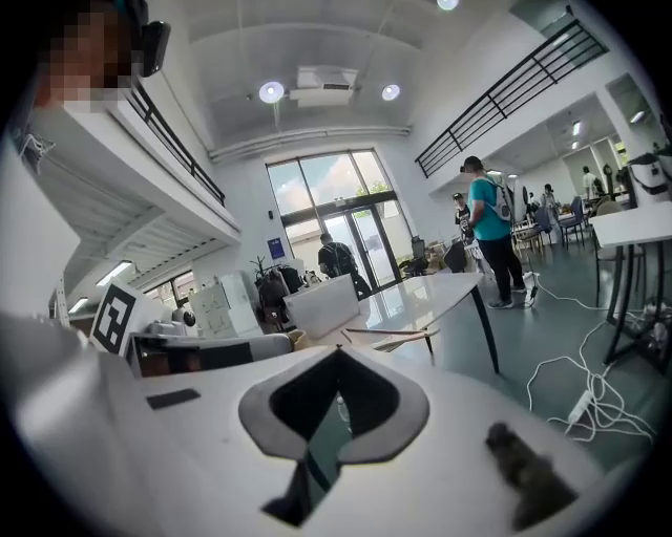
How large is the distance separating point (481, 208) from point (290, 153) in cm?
463.8

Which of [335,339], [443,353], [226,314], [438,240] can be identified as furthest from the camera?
[438,240]

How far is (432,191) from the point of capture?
14.863 feet

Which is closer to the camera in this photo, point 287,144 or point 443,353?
point 443,353

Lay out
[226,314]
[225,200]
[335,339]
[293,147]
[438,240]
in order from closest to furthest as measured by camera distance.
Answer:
1. [335,339]
2. [226,314]
3. [225,200]
4. [293,147]
5. [438,240]

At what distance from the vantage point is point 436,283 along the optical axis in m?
0.891

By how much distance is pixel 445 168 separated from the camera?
372.0cm

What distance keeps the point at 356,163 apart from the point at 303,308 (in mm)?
5241

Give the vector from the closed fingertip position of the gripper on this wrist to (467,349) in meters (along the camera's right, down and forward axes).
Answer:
(1.125, 0.680, 0.964)

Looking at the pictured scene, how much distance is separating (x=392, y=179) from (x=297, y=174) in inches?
113.99

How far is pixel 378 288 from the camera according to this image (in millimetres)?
4273

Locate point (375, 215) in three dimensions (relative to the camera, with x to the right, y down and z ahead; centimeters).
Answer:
(102.3, -149.4, 444.4)

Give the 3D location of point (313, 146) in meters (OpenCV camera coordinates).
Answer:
(-0.778, -3.485, 3.900)

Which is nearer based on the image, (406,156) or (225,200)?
(225,200)

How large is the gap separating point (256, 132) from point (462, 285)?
18.240 ft

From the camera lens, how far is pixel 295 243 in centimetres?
388.7

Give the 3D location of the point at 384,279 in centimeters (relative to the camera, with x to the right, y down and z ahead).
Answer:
(125.4, 36.6, 435.7)

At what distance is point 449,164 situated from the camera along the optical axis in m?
3.528

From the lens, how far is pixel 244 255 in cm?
329.2

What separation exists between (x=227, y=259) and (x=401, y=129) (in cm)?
661.8

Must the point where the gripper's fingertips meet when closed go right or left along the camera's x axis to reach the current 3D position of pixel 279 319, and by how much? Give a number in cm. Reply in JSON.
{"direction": "left", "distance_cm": 107.6}

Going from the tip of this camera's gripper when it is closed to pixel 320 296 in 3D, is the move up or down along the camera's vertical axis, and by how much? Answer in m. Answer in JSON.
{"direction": "down", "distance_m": 0.093}

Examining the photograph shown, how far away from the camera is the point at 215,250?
3.141 metres

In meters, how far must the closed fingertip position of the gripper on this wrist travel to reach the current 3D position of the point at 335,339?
0.611

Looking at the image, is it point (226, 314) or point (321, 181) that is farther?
point (321, 181)

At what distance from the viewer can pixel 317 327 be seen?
74.7 cm

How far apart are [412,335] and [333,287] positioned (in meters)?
0.443
